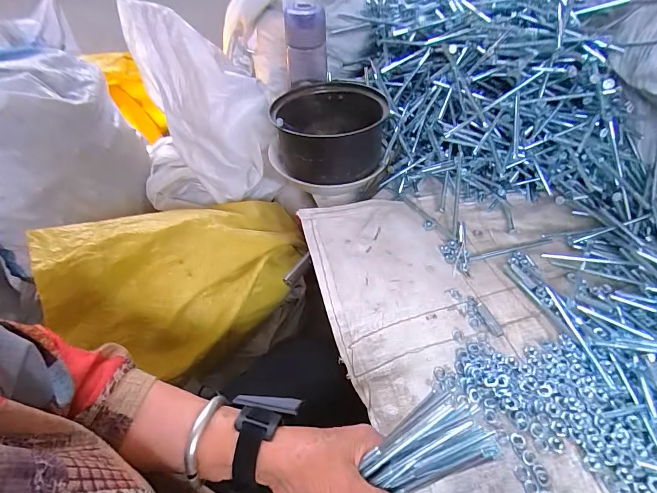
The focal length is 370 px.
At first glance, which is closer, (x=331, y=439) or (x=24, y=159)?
(x=331, y=439)

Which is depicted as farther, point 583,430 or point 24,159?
point 24,159

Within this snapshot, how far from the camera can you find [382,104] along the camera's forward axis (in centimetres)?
51.3

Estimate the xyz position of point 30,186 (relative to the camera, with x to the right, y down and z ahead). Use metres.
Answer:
(-0.367, -0.074, 0.456)

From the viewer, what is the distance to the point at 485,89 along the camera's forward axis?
563 mm

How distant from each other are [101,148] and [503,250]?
1.854 ft

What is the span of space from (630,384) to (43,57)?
2.560 feet

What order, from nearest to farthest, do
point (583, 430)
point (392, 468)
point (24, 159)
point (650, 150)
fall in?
point (392, 468), point (583, 430), point (24, 159), point (650, 150)

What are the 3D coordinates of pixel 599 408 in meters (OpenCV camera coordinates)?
(0.267, 0.160, 0.367)

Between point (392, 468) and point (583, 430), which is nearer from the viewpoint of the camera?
point (392, 468)

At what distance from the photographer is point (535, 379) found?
0.393 metres

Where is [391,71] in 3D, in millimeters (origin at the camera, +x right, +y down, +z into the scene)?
(102, -283, 602)

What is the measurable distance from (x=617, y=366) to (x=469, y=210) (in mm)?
271

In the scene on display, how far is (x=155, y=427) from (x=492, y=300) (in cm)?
39.1

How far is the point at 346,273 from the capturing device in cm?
46.9

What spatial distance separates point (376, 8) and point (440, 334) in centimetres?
52.0

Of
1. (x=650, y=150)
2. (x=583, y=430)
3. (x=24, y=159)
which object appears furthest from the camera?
(x=650, y=150)

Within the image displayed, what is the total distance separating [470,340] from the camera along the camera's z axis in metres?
0.428

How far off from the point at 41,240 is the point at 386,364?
0.402 m

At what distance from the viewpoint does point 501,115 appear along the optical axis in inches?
20.55

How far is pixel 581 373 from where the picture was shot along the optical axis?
1.280 feet

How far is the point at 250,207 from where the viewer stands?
0.585 metres

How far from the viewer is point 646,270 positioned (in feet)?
1.480
